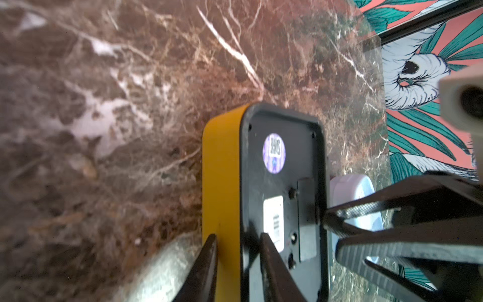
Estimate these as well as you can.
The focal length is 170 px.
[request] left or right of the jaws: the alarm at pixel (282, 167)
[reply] Right.
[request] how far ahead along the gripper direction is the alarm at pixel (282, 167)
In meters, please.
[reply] 0.031 m.
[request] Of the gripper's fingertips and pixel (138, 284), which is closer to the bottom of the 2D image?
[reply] Pixel (138, 284).
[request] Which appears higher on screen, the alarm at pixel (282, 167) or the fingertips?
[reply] The alarm at pixel (282, 167).
